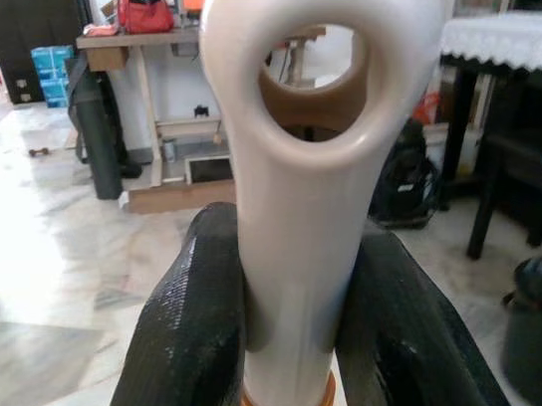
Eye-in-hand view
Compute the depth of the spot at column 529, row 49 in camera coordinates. It's about 113.3 centimeters away.
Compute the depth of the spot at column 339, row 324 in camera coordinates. It's about 8.3 centimeters away.
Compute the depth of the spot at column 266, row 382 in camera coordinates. It's about 8.7 centimeters away.
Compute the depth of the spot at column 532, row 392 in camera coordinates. It's about 92.5 centimeters away.
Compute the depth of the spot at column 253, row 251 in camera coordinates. It's about 6.6 centimeters away.
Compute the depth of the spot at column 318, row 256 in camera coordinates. It's about 6.3 centimeters away.
